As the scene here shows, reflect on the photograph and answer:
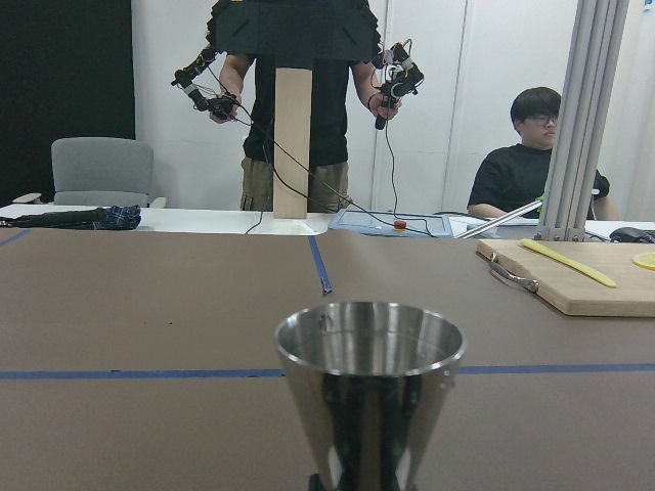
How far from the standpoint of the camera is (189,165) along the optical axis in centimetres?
255.5

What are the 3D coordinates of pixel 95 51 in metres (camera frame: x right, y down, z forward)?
(-1.097, -0.929, 2.240)

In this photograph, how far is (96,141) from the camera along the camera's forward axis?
2168mm

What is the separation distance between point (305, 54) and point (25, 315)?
1.008 metres

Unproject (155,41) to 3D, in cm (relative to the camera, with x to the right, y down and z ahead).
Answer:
(-86.2, -103.2, 236.9)

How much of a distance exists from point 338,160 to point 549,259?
115.4cm

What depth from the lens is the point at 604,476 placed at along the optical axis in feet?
0.834

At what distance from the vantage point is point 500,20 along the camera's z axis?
99.55 inches

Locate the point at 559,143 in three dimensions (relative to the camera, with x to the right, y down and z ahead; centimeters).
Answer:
(34.7, -15.7, 71.2)

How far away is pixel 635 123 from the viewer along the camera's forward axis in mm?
2444

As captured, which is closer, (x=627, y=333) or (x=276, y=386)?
(x=276, y=386)

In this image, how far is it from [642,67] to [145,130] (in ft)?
8.362

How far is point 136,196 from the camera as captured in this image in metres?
2.216

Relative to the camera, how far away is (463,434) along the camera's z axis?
0.932 ft

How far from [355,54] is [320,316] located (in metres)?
1.138

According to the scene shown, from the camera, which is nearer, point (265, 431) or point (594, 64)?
point (265, 431)

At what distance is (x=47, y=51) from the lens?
218.6cm

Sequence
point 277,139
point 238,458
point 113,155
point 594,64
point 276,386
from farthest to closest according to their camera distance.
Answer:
point 113,155
point 277,139
point 594,64
point 276,386
point 238,458

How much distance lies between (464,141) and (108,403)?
264.9 centimetres

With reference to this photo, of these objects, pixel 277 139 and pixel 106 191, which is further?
pixel 106 191

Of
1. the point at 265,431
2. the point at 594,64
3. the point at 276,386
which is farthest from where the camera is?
the point at 594,64

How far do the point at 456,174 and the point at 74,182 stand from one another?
78.30 inches

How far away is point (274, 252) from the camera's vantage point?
635 mm
